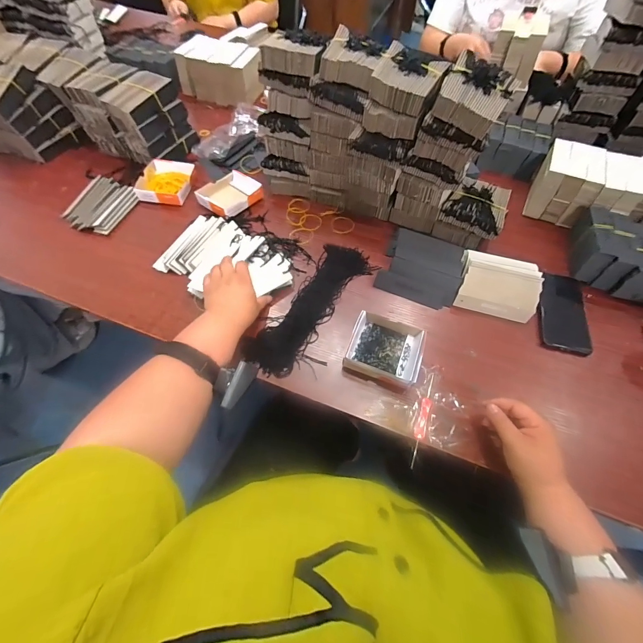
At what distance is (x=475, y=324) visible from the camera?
61.4 centimetres

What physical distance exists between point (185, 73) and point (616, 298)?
118.0 cm

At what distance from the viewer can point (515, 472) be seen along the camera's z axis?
0.414m

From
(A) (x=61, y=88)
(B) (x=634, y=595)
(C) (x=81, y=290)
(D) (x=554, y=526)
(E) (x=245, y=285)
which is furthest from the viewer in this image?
(A) (x=61, y=88)

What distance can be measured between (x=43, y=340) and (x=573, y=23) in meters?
1.959

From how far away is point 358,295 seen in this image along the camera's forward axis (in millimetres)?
611

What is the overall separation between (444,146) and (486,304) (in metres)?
0.279

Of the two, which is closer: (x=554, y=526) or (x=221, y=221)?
(x=554, y=526)

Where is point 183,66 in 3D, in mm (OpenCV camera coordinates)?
(-382, -707, 909)

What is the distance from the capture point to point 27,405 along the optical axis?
124.6 centimetres

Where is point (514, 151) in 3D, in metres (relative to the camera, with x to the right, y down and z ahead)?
(0.443, -0.390, 0.752)

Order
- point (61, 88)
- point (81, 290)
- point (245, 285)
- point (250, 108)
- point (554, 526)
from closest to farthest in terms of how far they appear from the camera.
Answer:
point (554, 526) → point (245, 285) → point (81, 290) → point (61, 88) → point (250, 108)

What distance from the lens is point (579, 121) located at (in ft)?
2.487

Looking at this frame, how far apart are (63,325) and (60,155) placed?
0.647 metres

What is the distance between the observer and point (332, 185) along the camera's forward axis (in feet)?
2.313

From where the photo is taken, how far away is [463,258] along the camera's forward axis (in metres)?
0.648

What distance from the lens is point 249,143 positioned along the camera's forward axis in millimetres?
832

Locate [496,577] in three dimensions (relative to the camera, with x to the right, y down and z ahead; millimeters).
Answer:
(146, 214, 274)

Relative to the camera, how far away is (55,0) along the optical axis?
84.5cm

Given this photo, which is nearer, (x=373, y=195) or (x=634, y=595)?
(x=634, y=595)

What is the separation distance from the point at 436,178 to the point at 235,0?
4.657 ft

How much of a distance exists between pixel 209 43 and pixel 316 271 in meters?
0.848

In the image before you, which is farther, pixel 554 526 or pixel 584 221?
pixel 584 221
